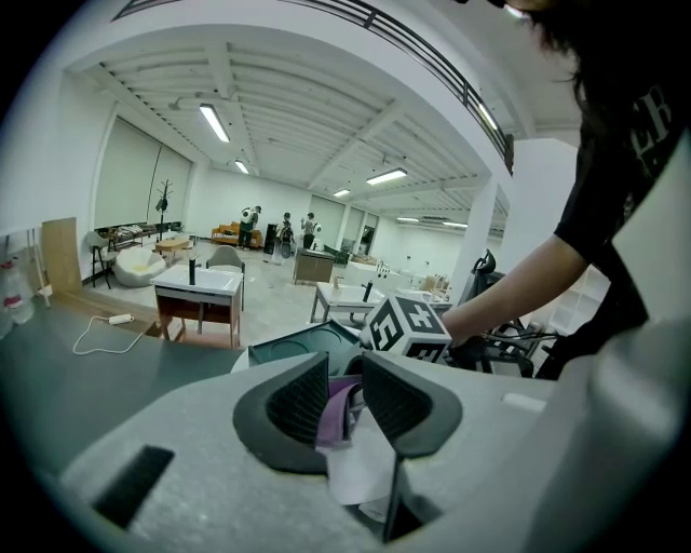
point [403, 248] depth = 482.3 cm
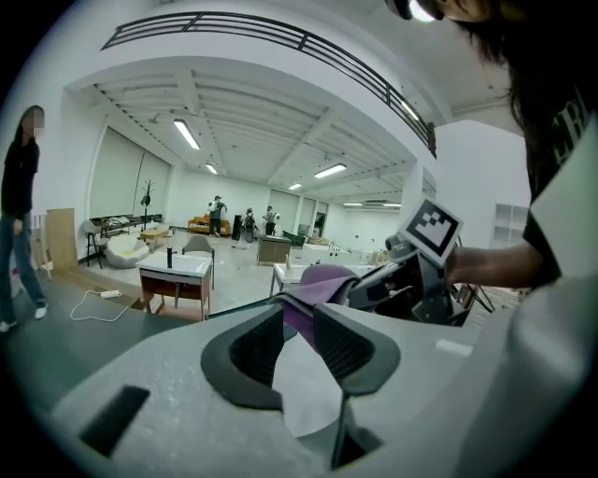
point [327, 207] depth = 486.8 cm
